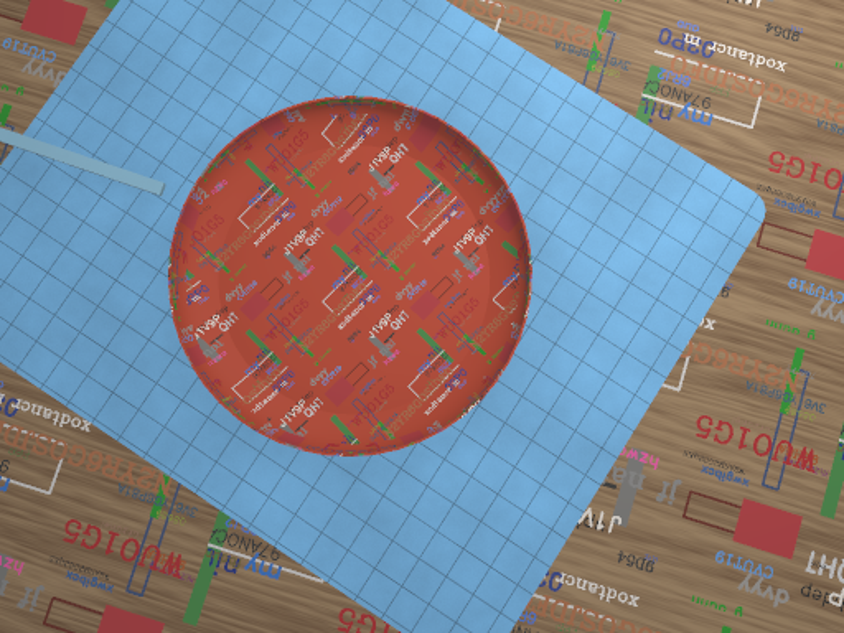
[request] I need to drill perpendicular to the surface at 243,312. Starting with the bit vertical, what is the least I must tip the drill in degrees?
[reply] 0
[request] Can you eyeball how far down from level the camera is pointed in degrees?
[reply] 85
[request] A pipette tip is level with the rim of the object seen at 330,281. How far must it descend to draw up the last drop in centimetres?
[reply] 2.3
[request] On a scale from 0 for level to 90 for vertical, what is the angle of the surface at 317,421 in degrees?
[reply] 26
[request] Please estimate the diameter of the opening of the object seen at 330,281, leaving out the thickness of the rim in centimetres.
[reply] 21.6
